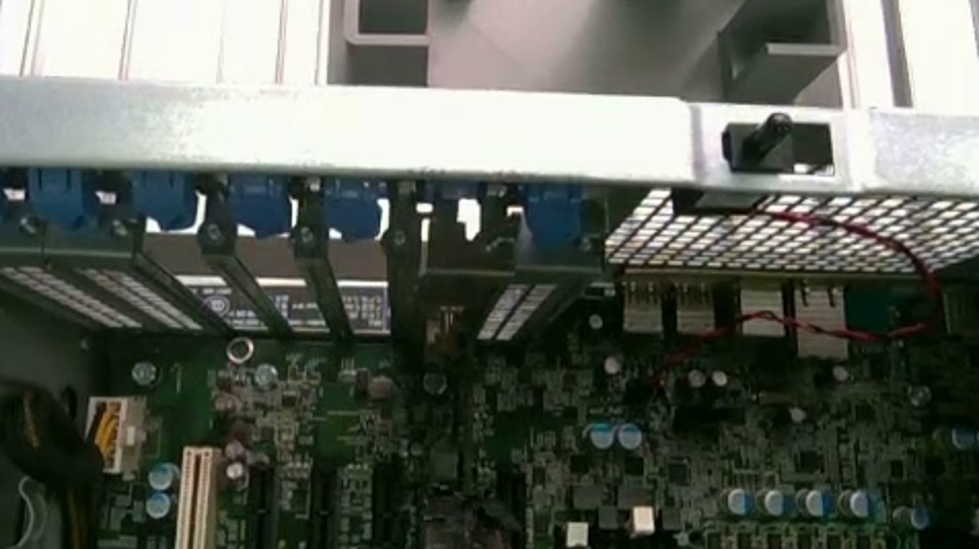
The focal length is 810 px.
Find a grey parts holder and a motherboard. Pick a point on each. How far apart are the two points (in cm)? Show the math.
Grey parts holder: pixel (782, 40), depth ≈ 31.0 cm
Motherboard: pixel (774, 471), depth ≈ 27.5 cm
Offset in the image plane ≈ 15.9 cm
Depth offset = 31.0 − 27.5 = 3.5 cm
Distance = √(offset in the image plane² + depth offset²) = √(15.9² + 3.5²) = 16.3 cm
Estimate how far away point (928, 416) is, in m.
0.281
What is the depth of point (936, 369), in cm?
28.5
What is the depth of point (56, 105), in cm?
13.9
